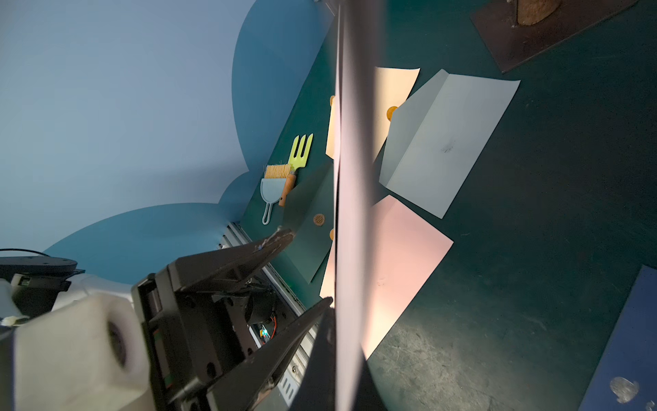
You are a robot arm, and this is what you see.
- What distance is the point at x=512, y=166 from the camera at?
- It's roughly 0.32 meters from the lens.
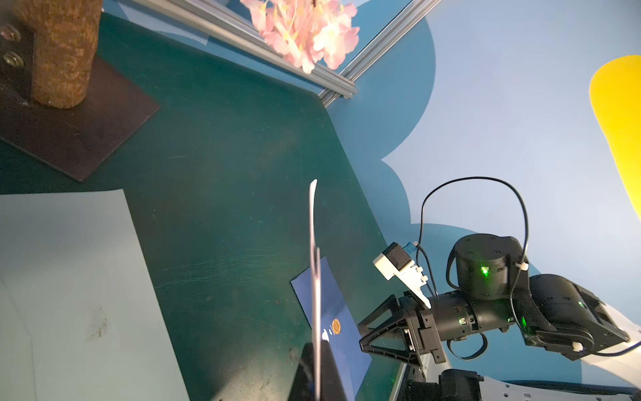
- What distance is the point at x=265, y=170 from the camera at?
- It's roughly 0.41 meters from the lens.
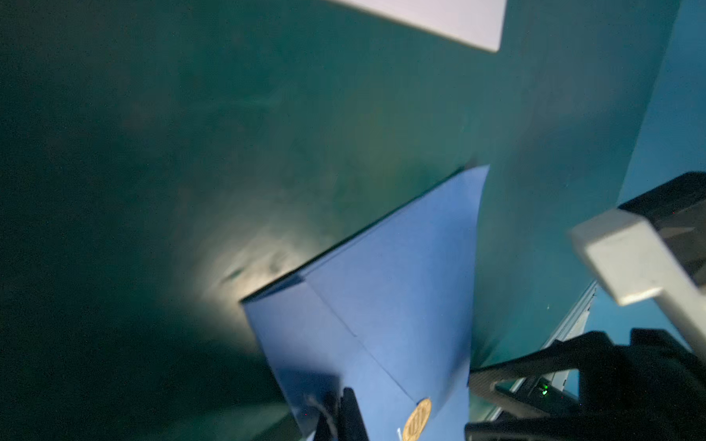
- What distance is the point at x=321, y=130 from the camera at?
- It's roughly 0.07 meters from the lens.
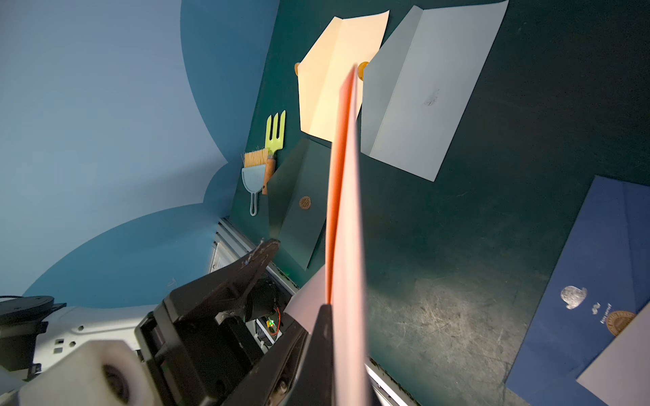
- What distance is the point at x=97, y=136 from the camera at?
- It's roughly 0.48 meters from the lens.
